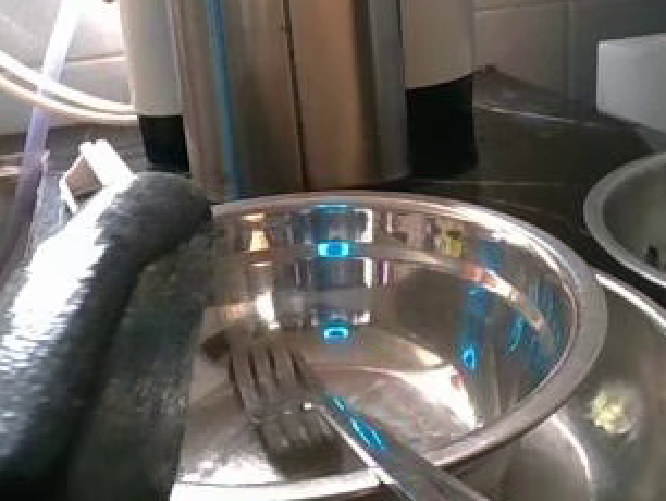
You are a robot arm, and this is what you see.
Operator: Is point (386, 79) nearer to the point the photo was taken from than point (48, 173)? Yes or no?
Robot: Yes
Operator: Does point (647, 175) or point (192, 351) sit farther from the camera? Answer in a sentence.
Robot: Of point (647, 175) and point (192, 351), the one sitting further away is point (647, 175).
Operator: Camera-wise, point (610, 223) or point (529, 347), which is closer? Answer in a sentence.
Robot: Of point (610, 223) and point (529, 347), the lower depth value goes to point (529, 347).
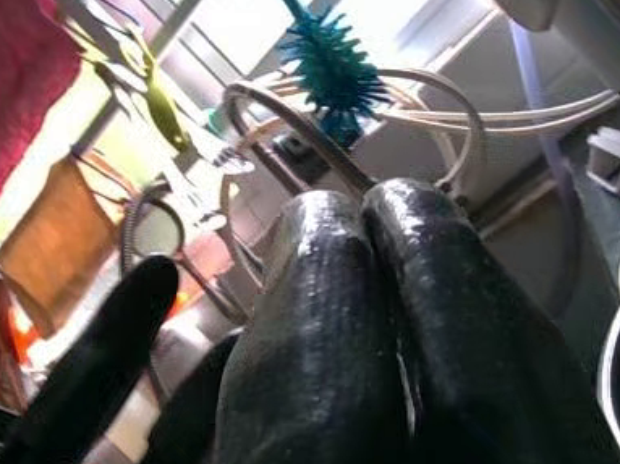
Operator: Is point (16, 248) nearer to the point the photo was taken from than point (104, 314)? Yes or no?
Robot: No
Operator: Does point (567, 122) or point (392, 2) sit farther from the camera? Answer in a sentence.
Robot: Of point (567, 122) and point (392, 2), the one sitting further away is point (392, 2).
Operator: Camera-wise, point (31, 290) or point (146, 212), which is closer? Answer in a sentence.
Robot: Of point (31, 290) and point (146, 212), the lower depth value goes to point (146, 212).
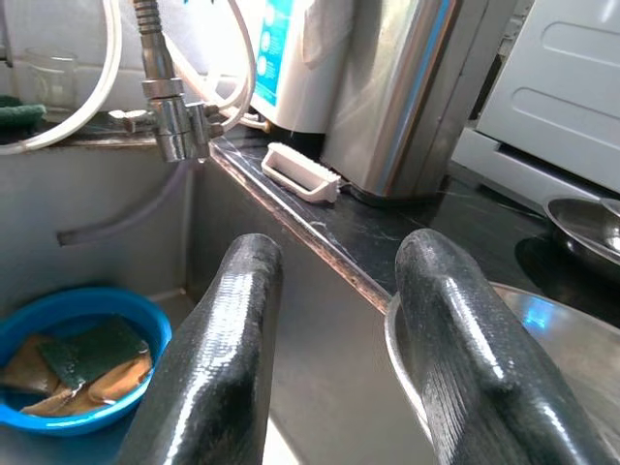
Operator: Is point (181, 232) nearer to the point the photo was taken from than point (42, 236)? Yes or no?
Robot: No
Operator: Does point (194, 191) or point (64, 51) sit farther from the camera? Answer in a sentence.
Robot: Of point (194, 191) and point (64, 51), the one sitting further away is point (194, 191).
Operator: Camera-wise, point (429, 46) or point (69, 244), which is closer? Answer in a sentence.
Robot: Of point (429, 46) and point (69, 244), the lower depth value goes to point (429, 46).
